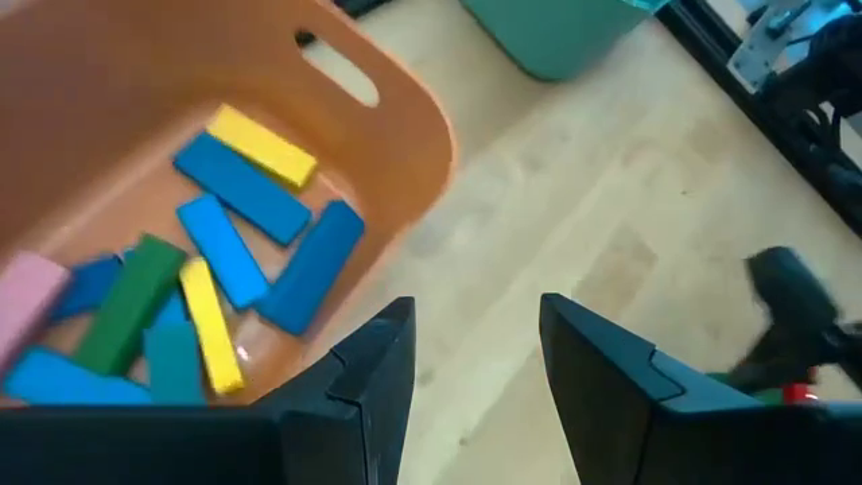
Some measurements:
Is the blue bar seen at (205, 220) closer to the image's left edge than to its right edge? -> yes
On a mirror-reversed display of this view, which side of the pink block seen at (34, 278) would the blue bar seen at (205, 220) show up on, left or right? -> left
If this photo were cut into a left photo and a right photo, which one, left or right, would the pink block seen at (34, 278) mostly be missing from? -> right
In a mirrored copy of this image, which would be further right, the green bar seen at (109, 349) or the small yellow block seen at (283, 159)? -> the green bar
